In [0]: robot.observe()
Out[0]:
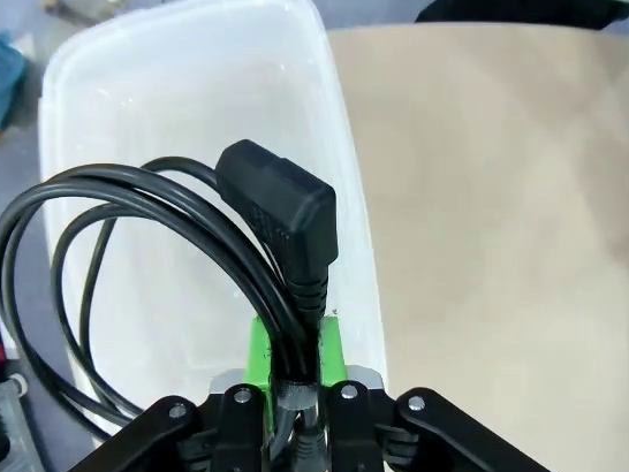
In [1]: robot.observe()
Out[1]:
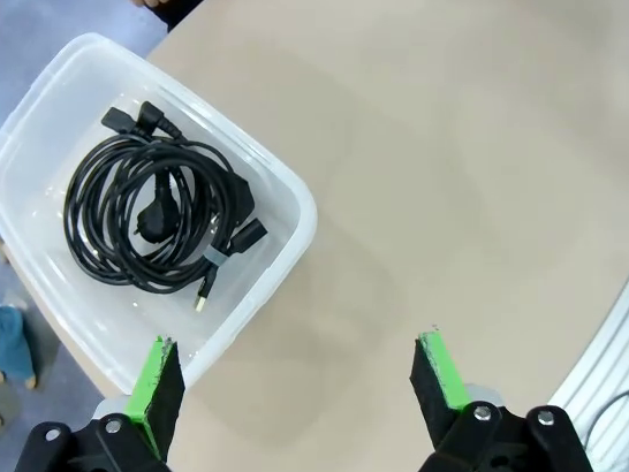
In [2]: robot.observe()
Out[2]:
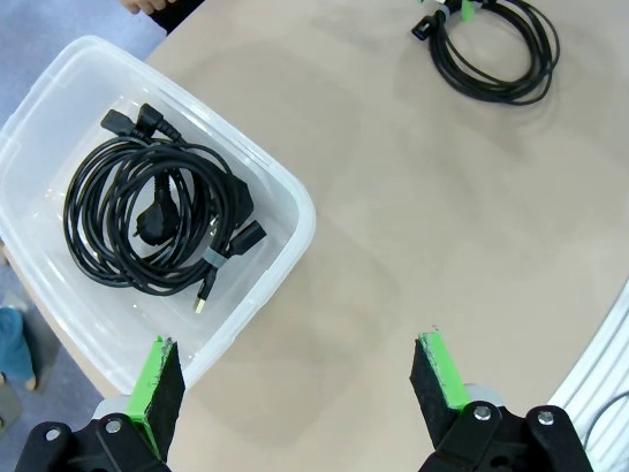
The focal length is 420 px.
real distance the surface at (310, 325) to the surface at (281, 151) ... 18 centimeters.
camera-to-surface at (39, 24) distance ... 170 centimeters.
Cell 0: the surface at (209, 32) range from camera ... 29 centimeters.
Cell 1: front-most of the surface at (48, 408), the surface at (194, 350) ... The surface at (194, 350).
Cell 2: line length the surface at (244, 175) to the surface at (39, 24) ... 221 centimeters.
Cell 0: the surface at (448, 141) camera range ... 37 centimeters.
